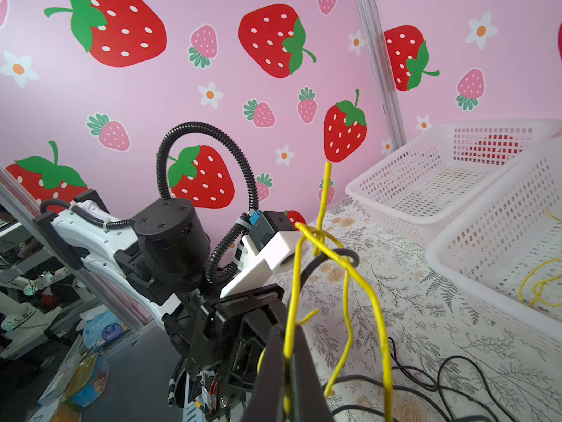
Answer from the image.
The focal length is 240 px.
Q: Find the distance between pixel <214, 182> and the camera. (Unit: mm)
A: I'd say 692mm.
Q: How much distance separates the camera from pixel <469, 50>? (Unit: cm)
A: Roughly 52.3cm from the viewpoint.
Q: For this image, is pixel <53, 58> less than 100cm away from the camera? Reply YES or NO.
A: YES
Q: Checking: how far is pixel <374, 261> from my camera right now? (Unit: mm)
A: Estimated at 501mm.
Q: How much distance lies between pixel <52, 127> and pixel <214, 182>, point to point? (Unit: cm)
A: The distance is about 37.2cm.
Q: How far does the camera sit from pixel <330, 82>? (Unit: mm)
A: It's roughly 716mm from the lens.
